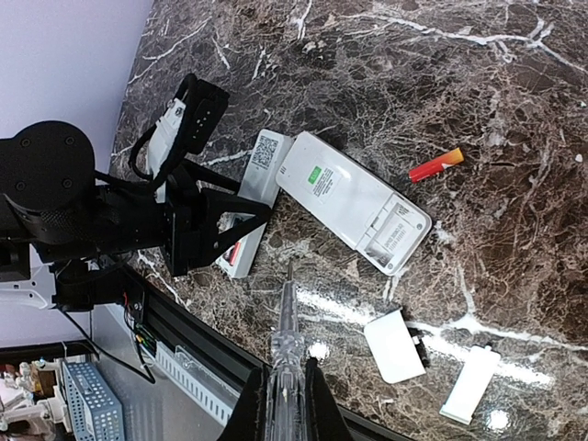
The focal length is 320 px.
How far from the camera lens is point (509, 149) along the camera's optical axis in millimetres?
178

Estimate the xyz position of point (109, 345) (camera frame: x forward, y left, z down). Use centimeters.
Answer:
(57.7, 38.2, 27.2)

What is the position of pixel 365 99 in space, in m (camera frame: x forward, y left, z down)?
(0.251, -0.069, -0.104)

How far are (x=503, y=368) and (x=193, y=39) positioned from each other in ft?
1.837

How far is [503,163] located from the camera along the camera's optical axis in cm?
18.1

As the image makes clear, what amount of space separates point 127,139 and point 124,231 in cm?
41.8

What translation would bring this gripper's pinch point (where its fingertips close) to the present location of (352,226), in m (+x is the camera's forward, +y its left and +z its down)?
(0.143, -0.051, -0.048)

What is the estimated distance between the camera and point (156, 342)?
44.5cm

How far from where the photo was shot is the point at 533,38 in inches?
6.25

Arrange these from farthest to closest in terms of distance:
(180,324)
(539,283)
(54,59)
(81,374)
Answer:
(81,374), (54,59), (180,324), (539,283)

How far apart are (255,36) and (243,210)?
0.755ft

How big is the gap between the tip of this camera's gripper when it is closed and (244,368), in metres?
0.258

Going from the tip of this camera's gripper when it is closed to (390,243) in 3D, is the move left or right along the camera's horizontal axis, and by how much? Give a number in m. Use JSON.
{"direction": "right", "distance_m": 0.077}

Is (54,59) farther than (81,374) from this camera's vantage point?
No

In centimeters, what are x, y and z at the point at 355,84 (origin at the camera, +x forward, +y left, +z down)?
(25.7, -6.2, -12.1)

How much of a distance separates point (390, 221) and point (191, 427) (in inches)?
15.98

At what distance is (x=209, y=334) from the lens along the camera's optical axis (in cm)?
36.7

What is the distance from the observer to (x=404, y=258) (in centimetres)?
21.5

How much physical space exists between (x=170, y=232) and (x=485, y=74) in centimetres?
26.9

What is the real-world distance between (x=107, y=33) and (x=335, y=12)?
576 mm

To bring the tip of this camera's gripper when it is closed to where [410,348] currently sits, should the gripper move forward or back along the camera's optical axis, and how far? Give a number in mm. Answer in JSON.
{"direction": "forward", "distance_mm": 114}

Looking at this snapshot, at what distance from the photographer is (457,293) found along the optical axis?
0.199 m

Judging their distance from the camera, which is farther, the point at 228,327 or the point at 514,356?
the point at 228,327

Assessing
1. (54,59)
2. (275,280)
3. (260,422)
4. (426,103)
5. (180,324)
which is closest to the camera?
(260,422)

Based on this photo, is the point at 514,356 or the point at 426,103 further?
the point at 426,103

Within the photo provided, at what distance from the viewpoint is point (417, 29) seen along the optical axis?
0.219 meters

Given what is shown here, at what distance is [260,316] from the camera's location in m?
0.311
